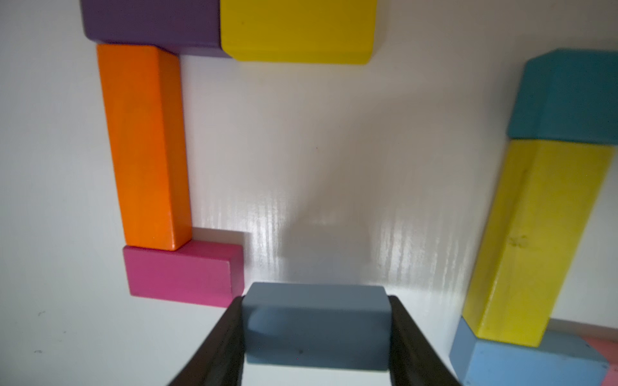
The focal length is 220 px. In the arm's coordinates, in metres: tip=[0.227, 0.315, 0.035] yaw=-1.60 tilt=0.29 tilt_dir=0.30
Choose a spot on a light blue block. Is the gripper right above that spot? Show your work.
Light blue block: pixel (316, 328)
Going straight down, the gripper lands at: (312, 314)
Offset right in the picture ≈ 0.003 m
Offset up in the picture ≈ 0.006 m, after correcting for the viewing angle (in raw pixels, the point is below the landing spot)
Picture right, in the arm's axes = (cos(yaw), sin(yaw)) = (cos(-1.60), sin(-1.60)) = (-0.029, -1.000)
Picture up, in the arm's axes = (-sin(yaw), cos(yaw)) = (1.000, -0.029)
Move = offset right × picture right + offset up × picture up = 0.003 × (-0.029, -1.000) + 0.006 × (1.000, -0.029) = (0.006, -0.003) m
Goal = tip + move = (0.227, 0.315) + (0.006, -0.003) = (0.233, 0.312) m
Length of the move = √(0.006² + (-0.003)²) = 0.007 m
Lined up (within 0.02 m)? 0.007 < 0.02, so yes
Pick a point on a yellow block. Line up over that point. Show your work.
Yellow block: pixel (298, 30)
Going straight down, the gripper lands at: (312, 314)
Offset right in the picture ≈ -0.008 m
Offset up in the picture ≈ 0.112 m
Picture right, in the arm's axes = (cos(yaw), sin(yaw)) = (cos(-1.60), sin(-1.60)) = (-0.029, -1.000)
Picture up, in the arm's axes = (-sin(yaw), cos(yaw)) = (1.000, -0.029)
Move = offset right × picture right + offset up × picture up = -0.008 × (-0.029, -1.000) + 0.112 × (1.000, -0.029) = (0.112, 0.005) m
Goal = tip + move = (0.227, 0.315) + (0.112, 0.005) = (0.339, 0.320) m
Length of the move = √(0.112² + 0.005²) = 0.112 m
Already lined up (within 0.02 m)? 0.112 ≥ 0.02, so no
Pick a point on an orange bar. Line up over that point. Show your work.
Orange bar: pixel (145, 143)
Going straight down, the gripper lands at: (312, 314)
Offset right in the picture ≈ -0.083 m
Offset up in the picture ≈ 0.069 m
Picture right, in the arm's axes = (cos(yaw), sin(yaw)) = (cos(-1.60), sin(-1.60)) = (-0.029, -1.000)
Picture up, in the arm's axes = (-sin(yaw), cos(yaw)) = (1.000, -0.029)
Move = offset right × picture right + offset up × picture up = -0.083 × (-0.029, -1.000) + 0.069 × (1.000, -0.029) = (0.071, 0.081) m
Goal = tip + move = (0.227, 0.315) + (0.071, 0.081) = (0.298, 0.396) m
Length of the move = √(0.071² + 0.081²) = 0.108 m
Already lined up (within 0.02 m)? 0.108 ≥ 0.02, so no
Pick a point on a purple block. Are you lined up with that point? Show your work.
Purple block: pixel (150, 23)
Going straight down, the gripper lands at: (312, 314)
Offset right in the picture ≈ -0.073 m
Offset up in the picture ≈ 0.117 m
Picture right, in the arm's axes = (cos(yaw), sin(yaw)) = (cos(-1.60), sin(-1.60)) = (-0.029, -1.000)
Picture up, in the arm's axes = (-sin(yaw), cos(yaw)) = (1.000, -0.029)
Move = offset right × picture right + offset up × picture up = -0.073 × (-0.029, -1.000) + 0.117 × (1.000, -0.029) = (0.119, 0.070) m
Goal = tip + move = (0.227, 0.315) + (0.119, 0.070) = (0.346, 0.385) m
Length of the move = √(0.119² + 0.070²) = 0.138 m
Lined up (within 0.02 m)? 0.138 ≥ 0.02, so no
